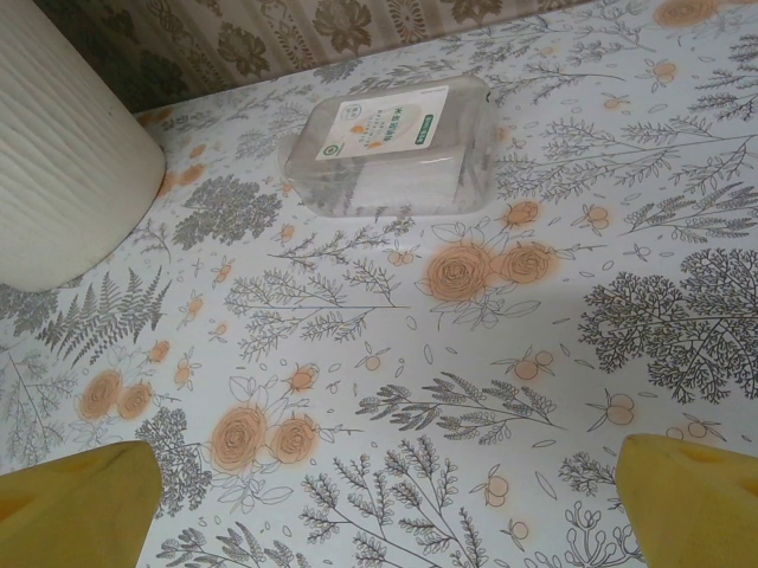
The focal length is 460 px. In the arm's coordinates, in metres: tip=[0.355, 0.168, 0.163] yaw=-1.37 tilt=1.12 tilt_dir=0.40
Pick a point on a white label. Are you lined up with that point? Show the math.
White label: at (393, 123)
Going straight down, the gripper lands at: (513, 547)
Gap right in the image ≈ -0.026 m
Gap up in the image ≈ 0.248 m
Image right, in the arm's axes = (cos(yaw), sin(yaw)) = (cos(-1.37), sin(-1.37)) = (0.199, -0.980)
Image up, in the arm's axes = (-sin(yaw), cos(yaw)) = (0.980, 0.199)
Move = gap right × image right + gap up × image up = -0.026 × (0.199, -0.980) + 0.248 × (0.980, 0.199) = (0.238, 0.075) m
Target = tip + move = (0.355, 0.168) + (0.238, 0.075) = (0.593, 0.243) m
Length of the move = √(0.238² + 0.075²) = 0.250 m
Lined up (within 0.02 m)? 0.250 ≥ 0.02, so no
